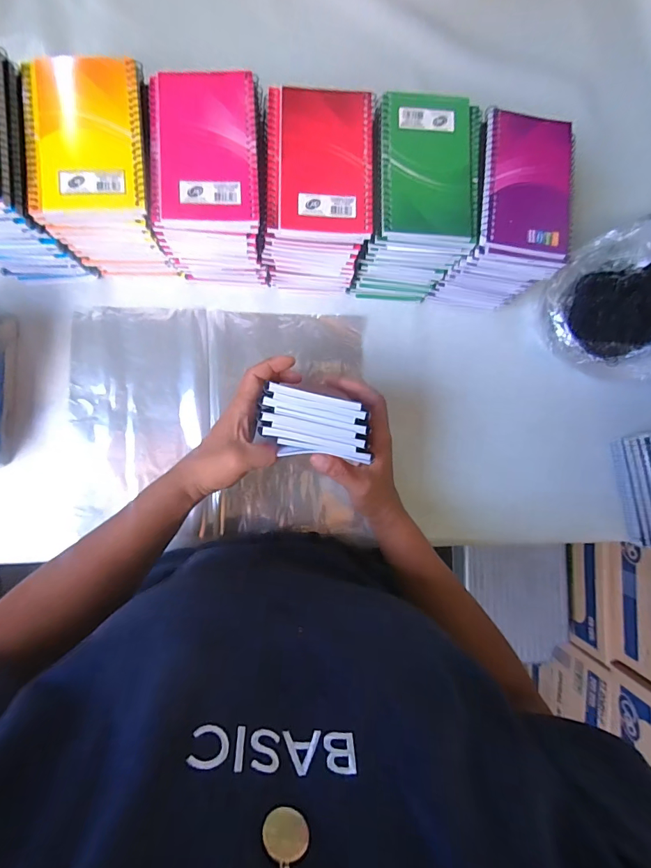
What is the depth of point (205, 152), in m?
0.340
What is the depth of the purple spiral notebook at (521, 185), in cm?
37.3
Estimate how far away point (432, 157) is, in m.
0.353
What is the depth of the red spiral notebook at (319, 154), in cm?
35.7
